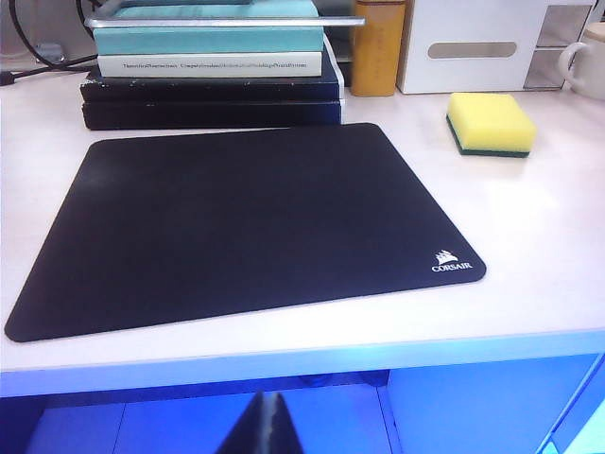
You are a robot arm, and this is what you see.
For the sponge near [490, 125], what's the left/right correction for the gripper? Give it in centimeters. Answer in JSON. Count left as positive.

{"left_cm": -18.6}

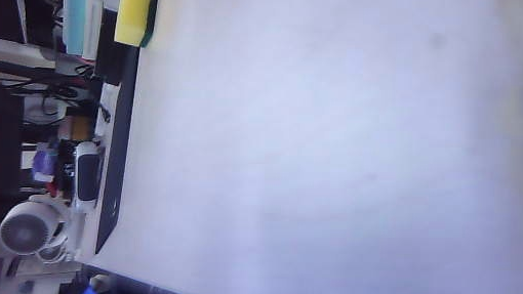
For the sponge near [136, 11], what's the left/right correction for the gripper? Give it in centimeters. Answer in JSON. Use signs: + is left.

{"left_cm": 17.6}

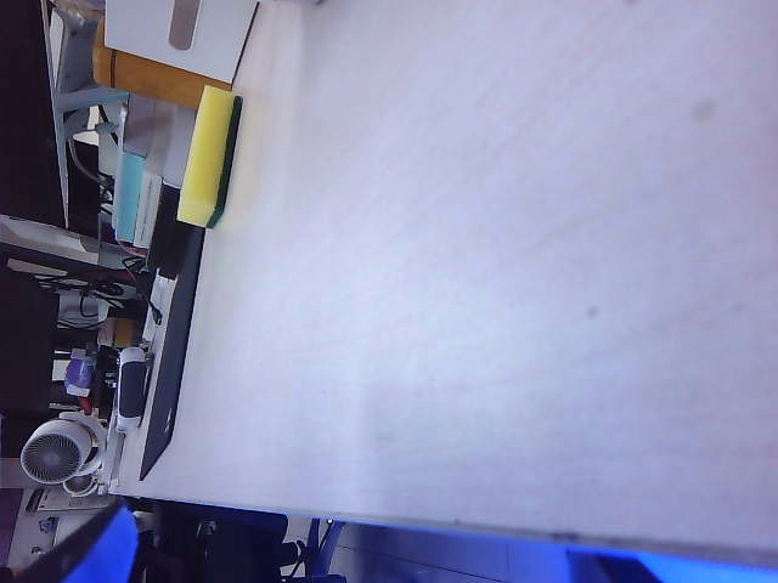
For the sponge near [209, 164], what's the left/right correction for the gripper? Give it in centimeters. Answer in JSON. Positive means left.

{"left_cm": 15.2}

